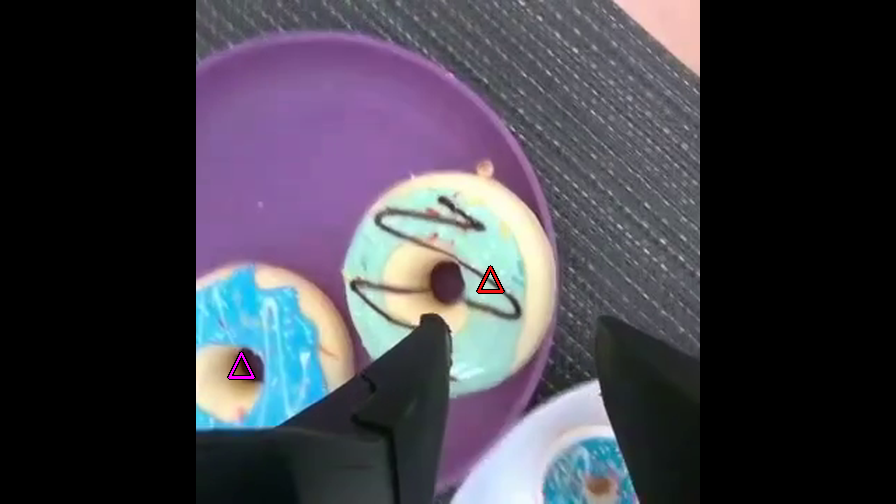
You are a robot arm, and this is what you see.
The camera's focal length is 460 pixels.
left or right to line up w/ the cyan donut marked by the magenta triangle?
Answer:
left
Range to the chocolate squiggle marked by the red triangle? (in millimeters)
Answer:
155 mm
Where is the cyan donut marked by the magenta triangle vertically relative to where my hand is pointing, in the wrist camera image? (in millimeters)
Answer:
51 mm down
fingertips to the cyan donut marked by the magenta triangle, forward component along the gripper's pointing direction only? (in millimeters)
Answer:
63 mm
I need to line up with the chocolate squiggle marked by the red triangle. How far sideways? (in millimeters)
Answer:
7 mm left
